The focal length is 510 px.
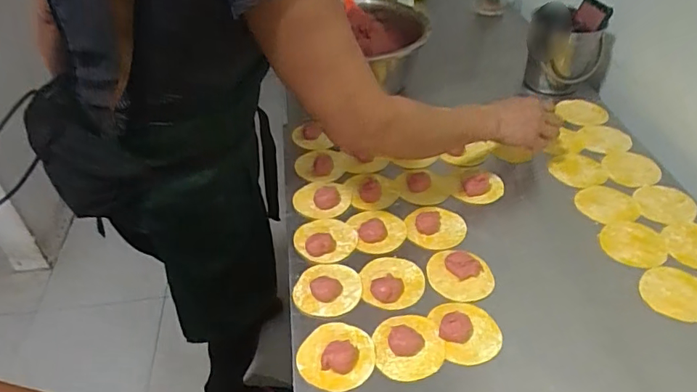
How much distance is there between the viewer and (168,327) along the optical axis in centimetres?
166.8

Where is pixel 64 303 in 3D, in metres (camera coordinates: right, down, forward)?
(-0.944, 0.359, 1.702)

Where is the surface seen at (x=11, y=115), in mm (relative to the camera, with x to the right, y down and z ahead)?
(-912, -219, 1382)

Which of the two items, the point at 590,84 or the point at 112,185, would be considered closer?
the point at 112,185

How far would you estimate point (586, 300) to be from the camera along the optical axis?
63.5 cm

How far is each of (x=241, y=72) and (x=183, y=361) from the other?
4.350ft

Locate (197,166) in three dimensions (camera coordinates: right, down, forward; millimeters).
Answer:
(-202, -39, 682)

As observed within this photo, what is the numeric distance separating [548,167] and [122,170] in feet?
2.043

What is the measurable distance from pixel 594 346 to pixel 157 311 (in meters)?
1.401

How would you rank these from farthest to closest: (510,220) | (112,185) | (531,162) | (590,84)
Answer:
(590,84) → (531,162) → (510,220) → (112,185)

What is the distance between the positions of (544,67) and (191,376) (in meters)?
1.455

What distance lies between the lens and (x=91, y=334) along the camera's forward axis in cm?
173.0

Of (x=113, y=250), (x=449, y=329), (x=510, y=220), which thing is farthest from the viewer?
(x=113, y=250)

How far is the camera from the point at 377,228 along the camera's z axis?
700mm

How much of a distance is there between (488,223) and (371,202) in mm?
172

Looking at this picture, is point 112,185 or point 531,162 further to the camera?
point 531,162

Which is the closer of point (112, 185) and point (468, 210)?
point (112, 185)

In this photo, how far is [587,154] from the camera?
0.828m

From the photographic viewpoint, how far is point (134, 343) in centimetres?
170.8

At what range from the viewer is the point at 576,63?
0.897 metres

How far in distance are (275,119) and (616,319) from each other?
0.575 metres

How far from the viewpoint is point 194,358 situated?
5.588 ft

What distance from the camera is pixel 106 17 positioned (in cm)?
58.7
